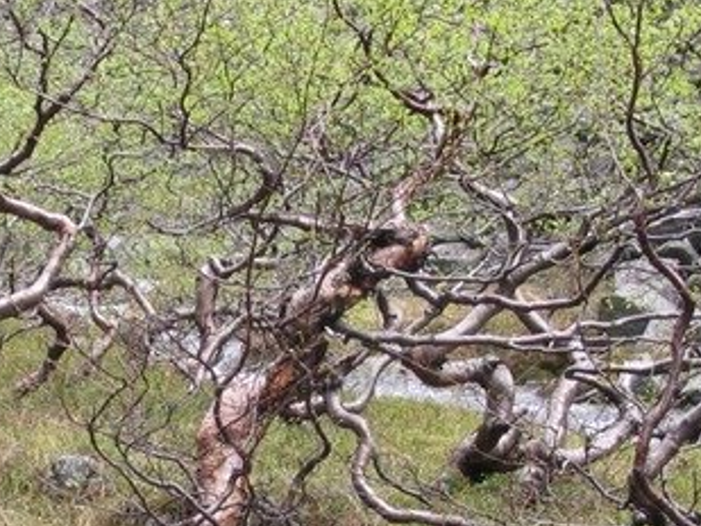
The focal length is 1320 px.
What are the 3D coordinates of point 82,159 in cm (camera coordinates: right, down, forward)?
(-311, -120, 1527)

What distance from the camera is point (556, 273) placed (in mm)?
20199

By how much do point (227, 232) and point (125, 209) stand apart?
153 centimetres

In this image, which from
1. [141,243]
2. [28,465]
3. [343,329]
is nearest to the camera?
[343,329]

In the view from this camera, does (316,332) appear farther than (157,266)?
No

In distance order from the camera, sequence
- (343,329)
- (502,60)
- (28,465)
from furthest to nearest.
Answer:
1. (502,60)
2. (28,465)
3. (343,329)

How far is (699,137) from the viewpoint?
10962 mm

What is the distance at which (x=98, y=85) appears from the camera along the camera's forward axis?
14316 mm

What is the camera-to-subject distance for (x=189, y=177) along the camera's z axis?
15.1 meters

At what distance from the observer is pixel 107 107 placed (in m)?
14.4

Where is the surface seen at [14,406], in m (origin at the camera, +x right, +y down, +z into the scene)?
(-3.21, 1.37, 12.35)

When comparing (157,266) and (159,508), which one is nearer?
(159,508)

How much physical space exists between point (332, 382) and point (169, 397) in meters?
4.97

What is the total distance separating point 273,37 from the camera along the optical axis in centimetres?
1227

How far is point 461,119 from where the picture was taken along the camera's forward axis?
7900 millimetres

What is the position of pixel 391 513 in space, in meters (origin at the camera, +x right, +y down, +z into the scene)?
(0.22, 1.37, 7.21)

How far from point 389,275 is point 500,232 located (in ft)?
16.9

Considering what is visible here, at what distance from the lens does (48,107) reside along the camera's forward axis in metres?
8.50

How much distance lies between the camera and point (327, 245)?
8.94 meters

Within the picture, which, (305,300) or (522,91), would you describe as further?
(522,91)

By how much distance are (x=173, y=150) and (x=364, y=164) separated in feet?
9.41

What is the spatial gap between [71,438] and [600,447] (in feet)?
13.7

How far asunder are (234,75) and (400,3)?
3.03 meters
